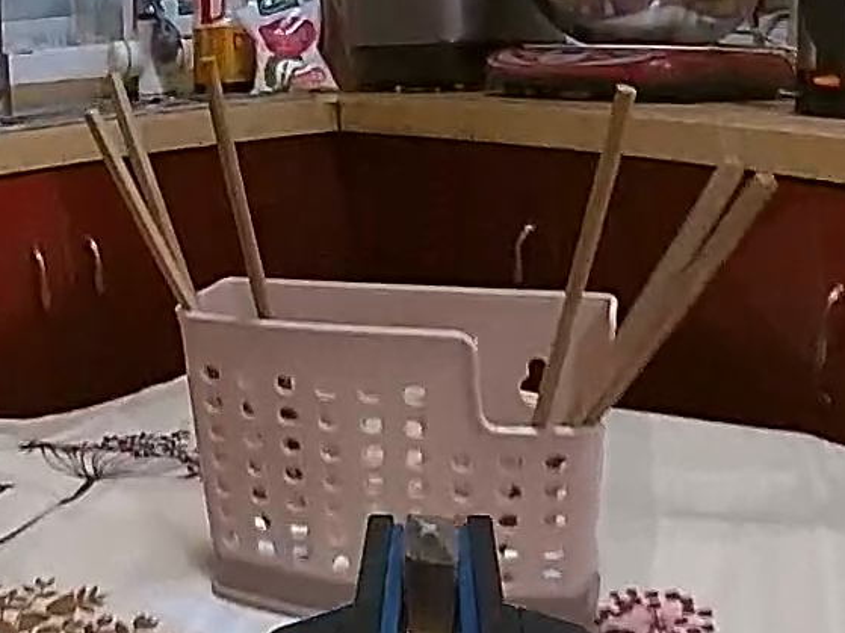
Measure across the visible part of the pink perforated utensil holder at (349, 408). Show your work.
True span ~ 18.1 cm
Edges: (197, 442), (601, 454)
Span in the image = sqrt((601 - 197)**2 + (454 - 442)**2) = 404 px
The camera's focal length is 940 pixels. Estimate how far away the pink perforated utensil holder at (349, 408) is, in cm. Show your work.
Distance = focal length * true span / span in the image = 940 * 18.1 / 404 = 42.1 cm
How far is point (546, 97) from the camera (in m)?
1.09
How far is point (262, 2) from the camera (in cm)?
144.2
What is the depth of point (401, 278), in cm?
117.1
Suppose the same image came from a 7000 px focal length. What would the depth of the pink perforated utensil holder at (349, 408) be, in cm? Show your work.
Distance = focal length * true span / span in the image = 7000 * 18.1 / 404 = 313.6 cm
